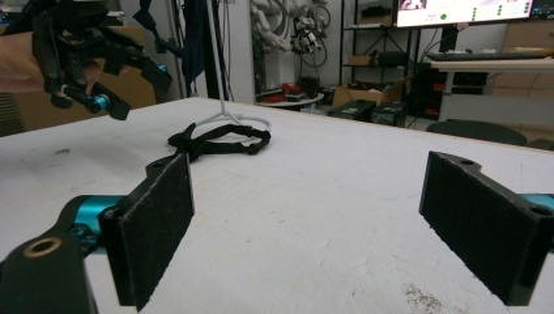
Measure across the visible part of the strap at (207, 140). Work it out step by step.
Actual size ≈ 13.4 cm
Edge pixels: (172, 145), (268, 133)
Size in pixels = sqrt((268 - 172)^2 + (145 - 133)^2) = 97 px
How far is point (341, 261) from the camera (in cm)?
18.4
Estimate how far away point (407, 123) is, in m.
2.508
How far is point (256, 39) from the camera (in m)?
2.893
